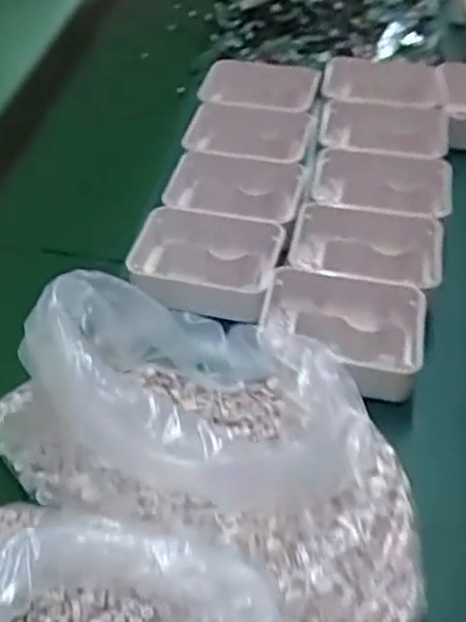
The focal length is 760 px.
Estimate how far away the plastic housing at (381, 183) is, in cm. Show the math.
Endpoints: (312, 177), (452, 189)
True span ≈ 13.6 cm
Span in the image = sqrt((452 - 312)^2 + (189 - 177)^2) = 141 px
Depth = focal length * true span / span in the image = 760 * 13.6 / 141 = 73.3 cm
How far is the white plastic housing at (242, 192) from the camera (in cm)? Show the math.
Endpoints: (170, 176), (301, 195)
True span ≈ 13.1 cm
Span in the image = sqrt((301 - 170)^2 + (195 - 176)^2) = 132 px
Depth = focal length * true span / span in the image = 760 * 13.1 / 132 = 75.4 cm
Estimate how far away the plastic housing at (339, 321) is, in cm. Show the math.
Endpoints: (260, 320), (424, 347)
True span ≈ 13.6 cm
Span in the image = sqrt((424 - 260)^2 + (347 - 320)^2) = 166 px
Depth = focal length * true span / span in the image = 760 * 13.6 / 166 = 62.3 cm
